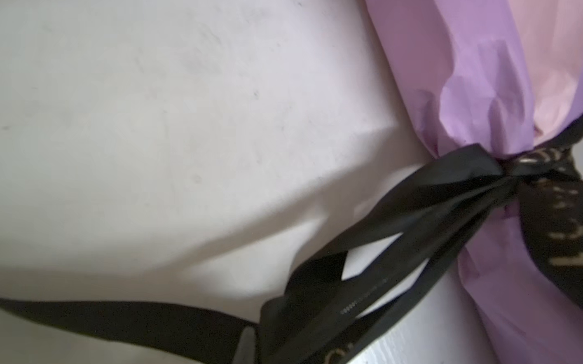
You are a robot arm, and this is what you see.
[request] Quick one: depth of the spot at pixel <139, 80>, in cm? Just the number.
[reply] 12.1
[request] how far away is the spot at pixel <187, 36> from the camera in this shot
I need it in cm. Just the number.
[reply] 13.5
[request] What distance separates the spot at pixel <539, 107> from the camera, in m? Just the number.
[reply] 0.126
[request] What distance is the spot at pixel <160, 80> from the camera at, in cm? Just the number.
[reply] 12.4
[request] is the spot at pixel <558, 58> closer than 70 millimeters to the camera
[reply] no
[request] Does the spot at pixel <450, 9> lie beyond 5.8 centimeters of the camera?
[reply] yes
